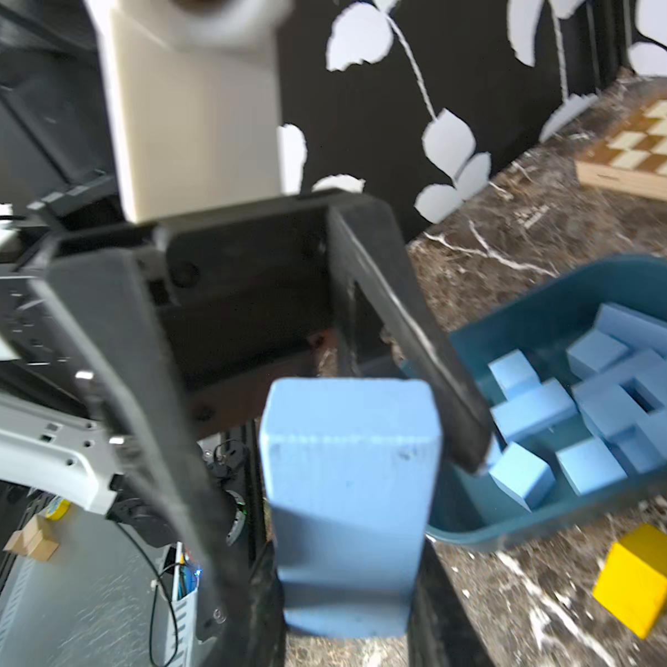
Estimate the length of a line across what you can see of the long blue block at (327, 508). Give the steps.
Actual span ≈ 2.8 cm
Opposite edges: (270, 508), (429, 508)
Span in pixels = 429 - 270 = 159 px
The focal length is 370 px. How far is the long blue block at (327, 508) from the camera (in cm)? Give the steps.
Distance = focal length · actual span / span in pixels = 370 · 2.8 / 159 = 6.5 cm
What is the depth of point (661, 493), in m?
0.241
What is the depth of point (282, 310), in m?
0.133
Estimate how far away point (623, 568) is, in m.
0.222
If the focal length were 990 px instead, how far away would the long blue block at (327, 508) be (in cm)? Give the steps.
Distance = focal length · actual span / span in pixels = 990 · 2.8 / 159 = 17.4 cm
